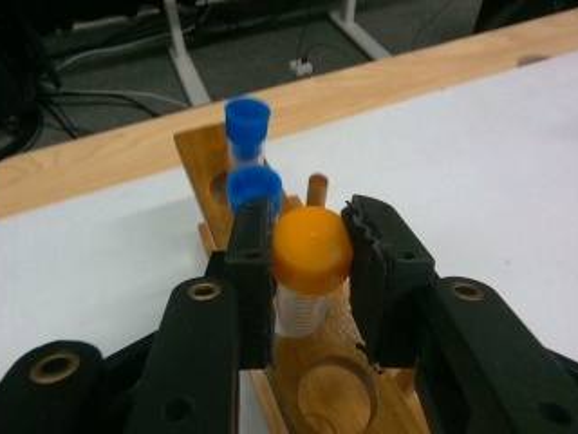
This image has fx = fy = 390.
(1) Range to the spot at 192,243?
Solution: 0.253 m
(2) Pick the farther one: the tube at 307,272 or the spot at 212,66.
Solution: The spot at 212,66
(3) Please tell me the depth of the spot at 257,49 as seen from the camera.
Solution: 1.643 m
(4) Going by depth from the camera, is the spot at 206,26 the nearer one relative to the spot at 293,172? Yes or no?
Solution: No
